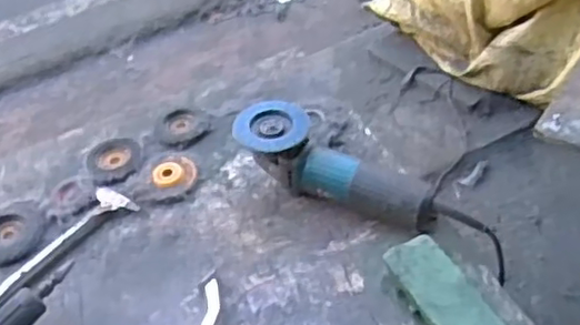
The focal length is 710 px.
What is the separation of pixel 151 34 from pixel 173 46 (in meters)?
0.089

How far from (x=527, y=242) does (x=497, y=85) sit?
0.353 meters

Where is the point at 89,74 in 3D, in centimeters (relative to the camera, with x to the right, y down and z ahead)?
(-58.4, -25.6, 204.5)

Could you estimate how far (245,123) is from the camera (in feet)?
2.999

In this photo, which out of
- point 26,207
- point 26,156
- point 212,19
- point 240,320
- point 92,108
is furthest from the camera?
point 212,19

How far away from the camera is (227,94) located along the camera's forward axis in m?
1.105

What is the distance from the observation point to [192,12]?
2.180 metres

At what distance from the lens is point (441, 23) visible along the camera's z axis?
1557 millimetres

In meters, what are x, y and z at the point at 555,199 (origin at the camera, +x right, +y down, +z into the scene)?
(0.513, 0.071, 1.381)

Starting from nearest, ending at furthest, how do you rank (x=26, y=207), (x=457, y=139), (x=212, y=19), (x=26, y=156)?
(x=26, y=207) → (x=26, y=156) → (x=457, y=139) → (x=212, y=19)

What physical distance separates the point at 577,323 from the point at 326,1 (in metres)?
1.253

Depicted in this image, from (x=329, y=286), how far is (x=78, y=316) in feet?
0.990

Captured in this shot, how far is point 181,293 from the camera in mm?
847

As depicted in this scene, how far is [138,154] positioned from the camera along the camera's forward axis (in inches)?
39.83

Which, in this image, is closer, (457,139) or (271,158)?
(271,158)

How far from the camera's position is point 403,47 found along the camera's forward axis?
165.8cm

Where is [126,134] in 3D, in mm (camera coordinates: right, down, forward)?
(-244, -41, 1048)

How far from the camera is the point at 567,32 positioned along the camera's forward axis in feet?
4.585

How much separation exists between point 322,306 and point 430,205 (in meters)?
0.174

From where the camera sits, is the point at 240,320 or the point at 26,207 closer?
the point at 240,320

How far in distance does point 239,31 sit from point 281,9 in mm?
149

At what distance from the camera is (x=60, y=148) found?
1057 millimetres

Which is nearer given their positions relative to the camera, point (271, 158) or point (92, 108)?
point (271, 158)
